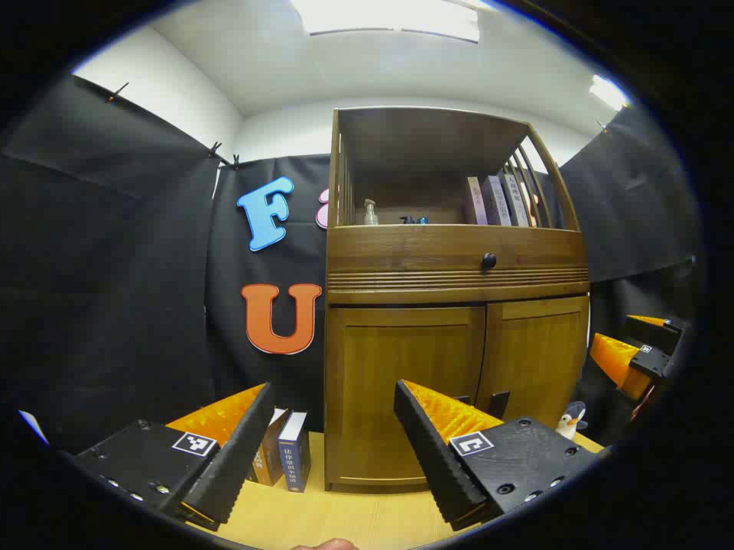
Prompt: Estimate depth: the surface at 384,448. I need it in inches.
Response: 15.3 in

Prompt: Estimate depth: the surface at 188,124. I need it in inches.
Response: 38.4 in

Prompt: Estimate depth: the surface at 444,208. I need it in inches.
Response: 36.9 in

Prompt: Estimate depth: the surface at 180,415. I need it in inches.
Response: 23.2 in

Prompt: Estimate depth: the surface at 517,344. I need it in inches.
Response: 15.6 in

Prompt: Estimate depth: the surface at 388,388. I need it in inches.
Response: 15.8 in

